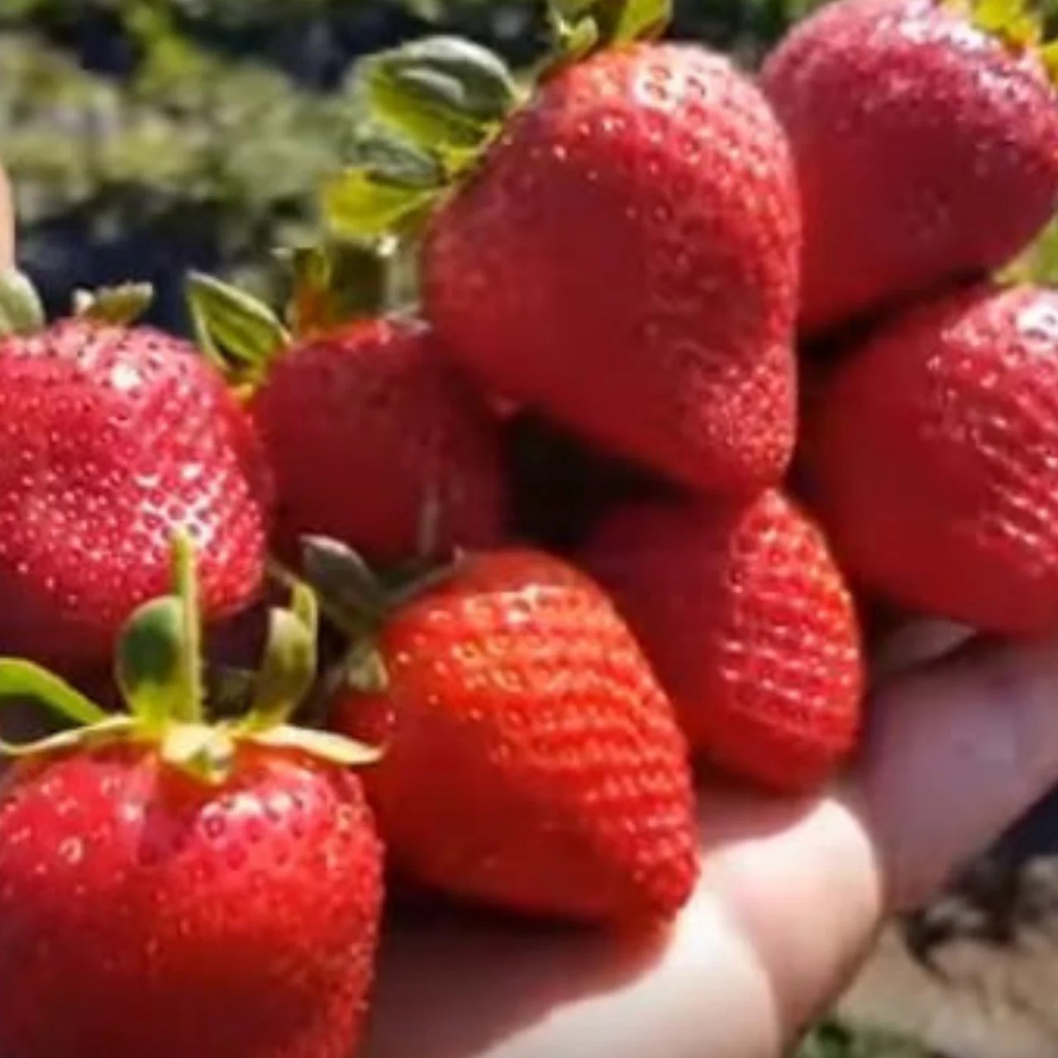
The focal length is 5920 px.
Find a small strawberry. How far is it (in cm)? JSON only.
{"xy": [525, 745], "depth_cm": 55.4}
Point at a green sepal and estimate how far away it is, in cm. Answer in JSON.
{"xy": [439, 95], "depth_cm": 58.1}
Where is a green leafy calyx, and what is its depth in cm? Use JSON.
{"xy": [418, 133], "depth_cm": 58.3}
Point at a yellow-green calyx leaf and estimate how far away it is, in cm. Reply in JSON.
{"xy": [234, 328], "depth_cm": 60.0}
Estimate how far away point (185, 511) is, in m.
0.567
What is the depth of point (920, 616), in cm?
61.8
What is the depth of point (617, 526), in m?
0.590
